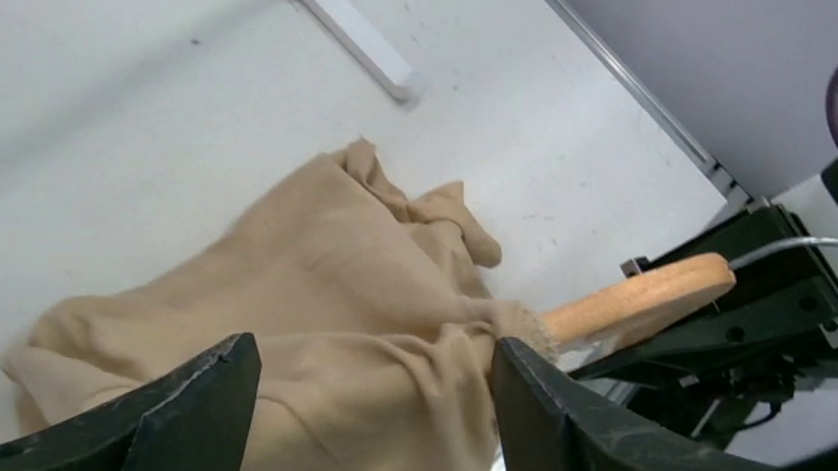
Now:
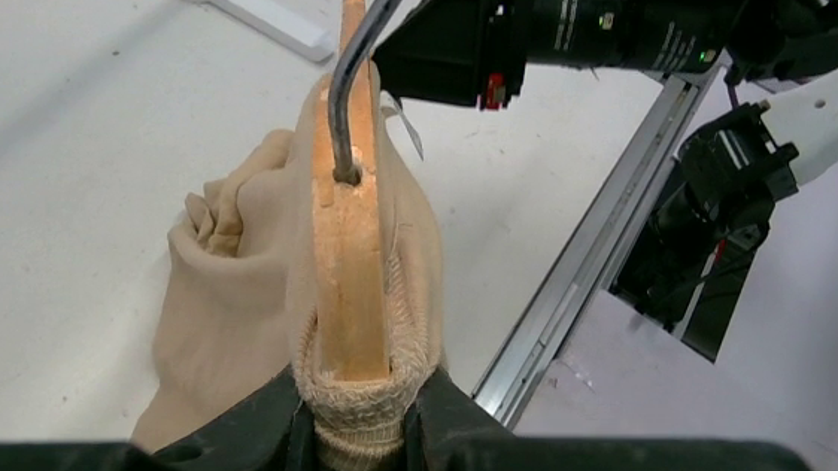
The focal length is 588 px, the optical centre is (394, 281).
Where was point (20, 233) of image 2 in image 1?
[67, 232]
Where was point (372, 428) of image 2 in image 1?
moved
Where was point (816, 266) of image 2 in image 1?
[811, 425]
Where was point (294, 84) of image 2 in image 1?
[370, 119]
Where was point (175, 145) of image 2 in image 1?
[237, 165]
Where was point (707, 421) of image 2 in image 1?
out of view
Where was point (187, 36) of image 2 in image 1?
[271, 37]
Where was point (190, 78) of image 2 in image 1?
[265, 89]
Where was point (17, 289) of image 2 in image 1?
[56, 295]
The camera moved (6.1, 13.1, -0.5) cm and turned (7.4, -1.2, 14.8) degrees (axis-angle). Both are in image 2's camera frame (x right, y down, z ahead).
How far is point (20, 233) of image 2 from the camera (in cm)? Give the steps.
Match in image 1: (67, 232)
Lens distortion: small
With the camera's turn undone = (67, 232) rotated by (-7.4, 1.2, -14.8) degrees = (89, 391)
Parallax in y = 391 - 233 = 158 px
Pixels from centre = 391 - 281 = 110 px
Depth = (focal length * move down - pixels from centre * move ahead) / parallax = (588 * 13.1 - 110 * (-0.5)) / 158 = (7702.8 - (-55)) / 158 = 7757.8 / 158 = 49.1 cm
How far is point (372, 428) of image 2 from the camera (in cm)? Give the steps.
Match in image 1: it moved, so can't triangulate
Depth ~ 9.7 cm
